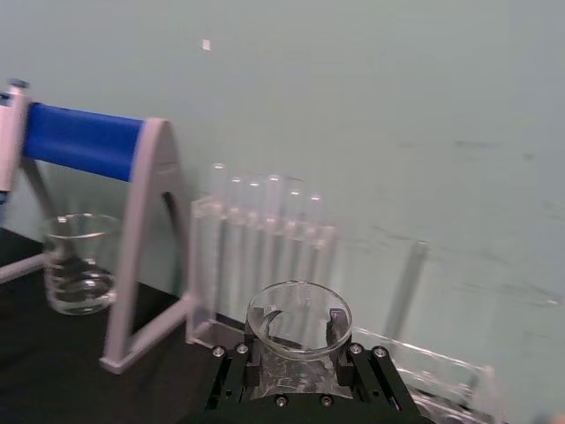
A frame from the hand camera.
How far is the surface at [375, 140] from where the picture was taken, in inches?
about 14.2 in
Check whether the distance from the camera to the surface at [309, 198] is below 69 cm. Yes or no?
yes
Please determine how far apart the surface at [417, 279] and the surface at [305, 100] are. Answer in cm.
about 23.2 cm
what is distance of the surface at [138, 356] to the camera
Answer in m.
about 0.405 m
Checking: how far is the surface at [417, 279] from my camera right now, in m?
about 0.379 m
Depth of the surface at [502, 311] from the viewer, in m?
about 0.350 m
